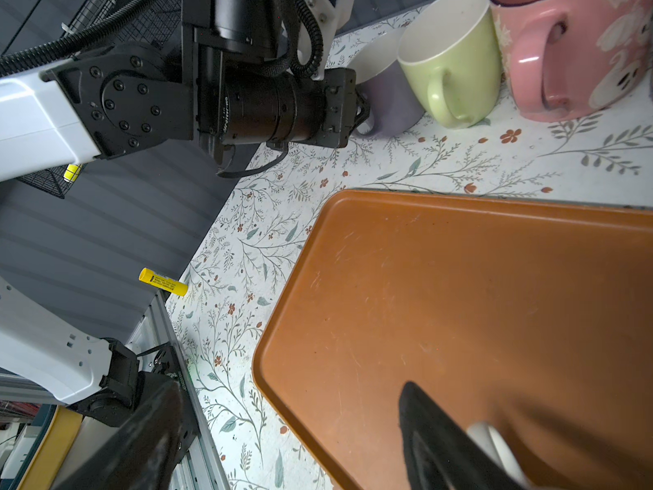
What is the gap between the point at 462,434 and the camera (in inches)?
2.93

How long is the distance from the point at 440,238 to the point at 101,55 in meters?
0.307

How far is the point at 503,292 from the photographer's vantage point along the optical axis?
0.243 meters

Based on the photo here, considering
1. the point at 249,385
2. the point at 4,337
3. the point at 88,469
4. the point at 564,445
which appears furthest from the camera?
the point at 249,385

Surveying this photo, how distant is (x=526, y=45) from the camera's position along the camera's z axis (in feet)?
0.650

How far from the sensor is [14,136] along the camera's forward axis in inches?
6.06

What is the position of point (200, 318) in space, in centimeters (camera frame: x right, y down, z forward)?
(-23.9, 13.0, 49.3)

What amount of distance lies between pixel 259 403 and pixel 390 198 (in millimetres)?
287

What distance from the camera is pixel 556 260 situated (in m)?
0.234

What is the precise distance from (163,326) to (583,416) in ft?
2.124

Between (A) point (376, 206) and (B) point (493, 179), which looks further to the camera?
(A) point (376, 206)

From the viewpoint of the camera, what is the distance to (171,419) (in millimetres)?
81

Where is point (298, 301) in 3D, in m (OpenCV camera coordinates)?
(-0.040, 0.071, 0.366)

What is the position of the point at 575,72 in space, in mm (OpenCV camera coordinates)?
(182, -121, 229)

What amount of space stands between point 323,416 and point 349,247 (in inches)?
6.96

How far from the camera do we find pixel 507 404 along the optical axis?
0.702ft

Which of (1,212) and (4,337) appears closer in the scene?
(4,337)

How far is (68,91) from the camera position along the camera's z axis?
0.502 ft

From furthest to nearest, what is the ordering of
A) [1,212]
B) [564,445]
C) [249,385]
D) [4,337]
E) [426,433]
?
1. [1,212]
2. [249,385]
3. [4,337]
4. [564,445]
5. [426,433]

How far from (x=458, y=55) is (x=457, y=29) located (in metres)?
0.072

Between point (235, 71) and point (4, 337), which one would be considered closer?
point (235, 71)

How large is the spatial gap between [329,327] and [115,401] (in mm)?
308

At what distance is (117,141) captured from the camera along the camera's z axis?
175 mm
